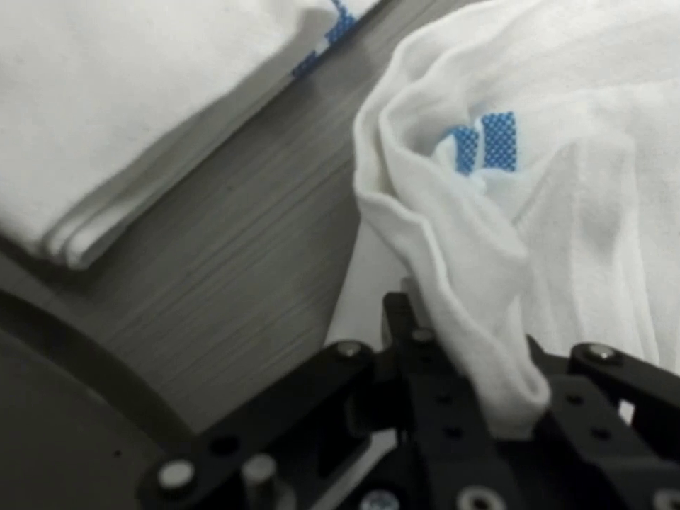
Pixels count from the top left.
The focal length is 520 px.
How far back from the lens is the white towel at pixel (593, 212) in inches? 6.3
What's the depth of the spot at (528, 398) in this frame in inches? 4.1
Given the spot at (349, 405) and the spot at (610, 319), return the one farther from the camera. spot at (610, 319)
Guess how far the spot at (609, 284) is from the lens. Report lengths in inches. 6.4
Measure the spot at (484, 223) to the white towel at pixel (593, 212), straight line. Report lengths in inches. 2.1
